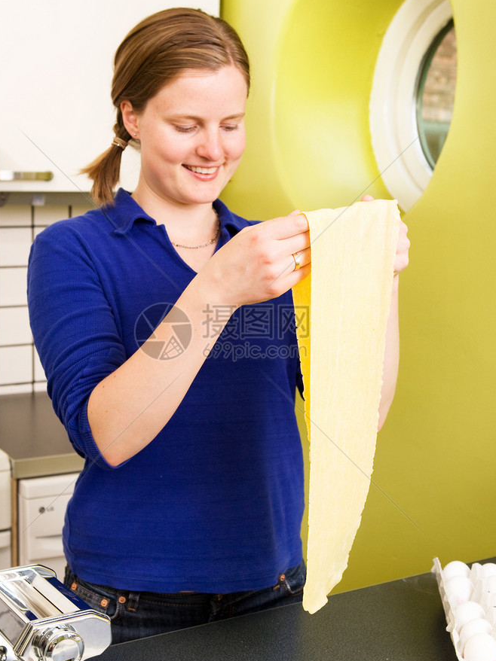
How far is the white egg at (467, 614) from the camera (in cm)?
84.7
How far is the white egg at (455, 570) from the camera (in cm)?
95.2
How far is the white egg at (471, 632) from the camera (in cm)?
80.7
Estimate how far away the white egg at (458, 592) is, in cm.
90.7
